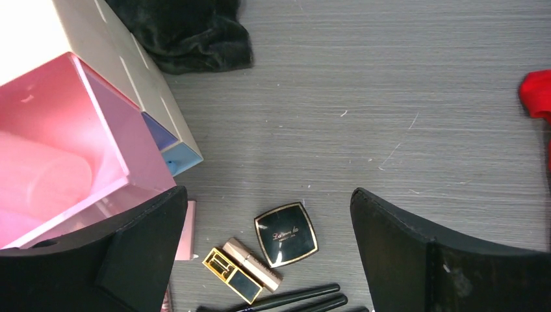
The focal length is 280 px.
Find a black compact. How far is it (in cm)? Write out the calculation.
Location: (286, 234)
Edges: (276, 208), (296, 261)
Size in the image = sqrt((296 - 276)^2 + (261 - 208)^2) = 57 px
Real size: about 6.5 cm
Distance = focal length * real size / size in the image = 280 * 6.5 / 57 = 31.9 cm
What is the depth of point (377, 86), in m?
0.391
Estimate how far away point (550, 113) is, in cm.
34.5
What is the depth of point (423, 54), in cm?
39.8
